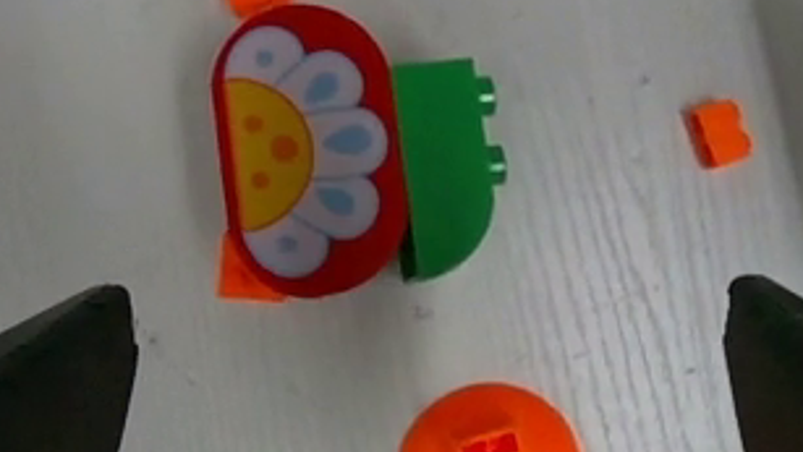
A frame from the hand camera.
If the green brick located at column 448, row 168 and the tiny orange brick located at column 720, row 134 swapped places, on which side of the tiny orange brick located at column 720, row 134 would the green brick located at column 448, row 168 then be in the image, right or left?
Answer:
right
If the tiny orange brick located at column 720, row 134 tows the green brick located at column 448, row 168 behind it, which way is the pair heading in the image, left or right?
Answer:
right
